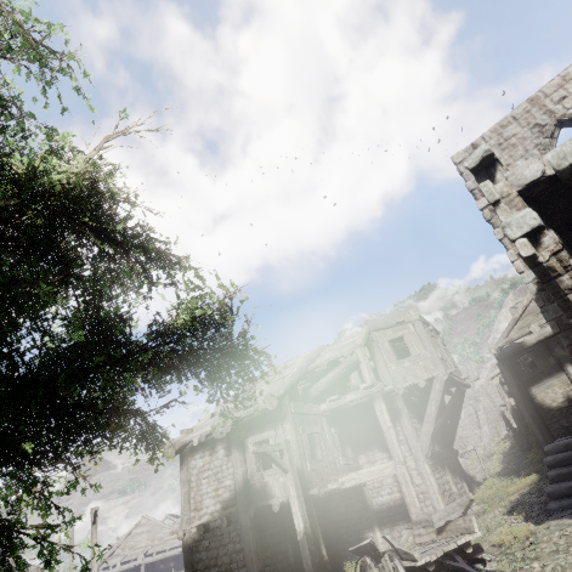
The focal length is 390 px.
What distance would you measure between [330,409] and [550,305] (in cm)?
840

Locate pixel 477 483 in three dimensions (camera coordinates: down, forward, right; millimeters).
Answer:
(11894, 22285, 11529)

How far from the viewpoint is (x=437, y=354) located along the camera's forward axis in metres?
15.8

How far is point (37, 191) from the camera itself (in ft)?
14.0

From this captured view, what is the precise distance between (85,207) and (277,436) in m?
10.7

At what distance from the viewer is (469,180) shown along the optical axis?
1329 centimetres

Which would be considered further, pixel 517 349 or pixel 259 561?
pixel 517 349

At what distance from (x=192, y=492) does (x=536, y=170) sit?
1454cm

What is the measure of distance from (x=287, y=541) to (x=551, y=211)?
13.2 meters

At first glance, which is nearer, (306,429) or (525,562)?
(525,562)

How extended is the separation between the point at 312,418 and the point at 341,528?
5.14 m

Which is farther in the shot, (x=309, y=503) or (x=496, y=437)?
(x=496, y=437)

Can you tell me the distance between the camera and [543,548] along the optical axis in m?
7.69

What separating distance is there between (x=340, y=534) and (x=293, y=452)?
5739mm

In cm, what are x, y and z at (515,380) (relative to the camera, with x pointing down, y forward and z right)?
(519, 2029, 1248)

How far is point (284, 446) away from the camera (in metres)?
11.5

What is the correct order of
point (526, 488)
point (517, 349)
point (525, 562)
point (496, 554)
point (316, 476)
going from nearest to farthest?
1. point (525, 562)
2. point (496, 554)
3. point (316, 476)
4. point (526, 488)
5. point (517, 349)

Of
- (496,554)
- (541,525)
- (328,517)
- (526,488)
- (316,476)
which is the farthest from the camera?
(328,517)

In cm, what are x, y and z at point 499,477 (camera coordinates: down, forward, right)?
(1044, 2013, 1162)

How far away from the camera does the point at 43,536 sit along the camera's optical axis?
152 inches

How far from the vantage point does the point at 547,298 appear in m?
10.9

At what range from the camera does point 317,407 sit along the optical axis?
15.1m

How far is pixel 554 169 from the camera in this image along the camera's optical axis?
6438 millimetres
